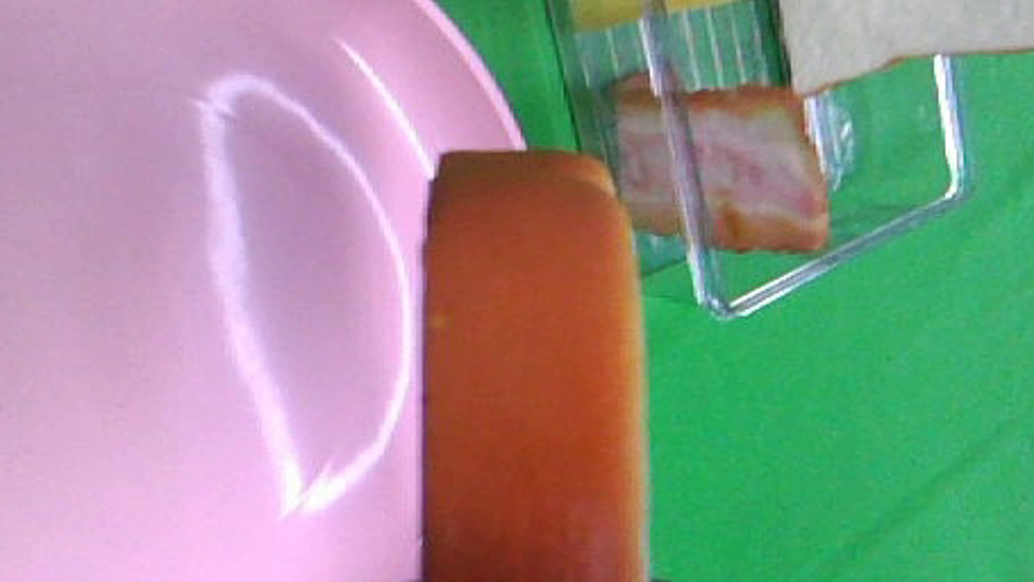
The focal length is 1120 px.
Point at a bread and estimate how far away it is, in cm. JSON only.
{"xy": [535, 567], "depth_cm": 8.6}
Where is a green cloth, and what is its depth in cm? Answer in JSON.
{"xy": [903, 453], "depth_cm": 47.2}
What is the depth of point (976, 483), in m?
0.507
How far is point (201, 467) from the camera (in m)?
0.276
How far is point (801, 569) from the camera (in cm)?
43.4
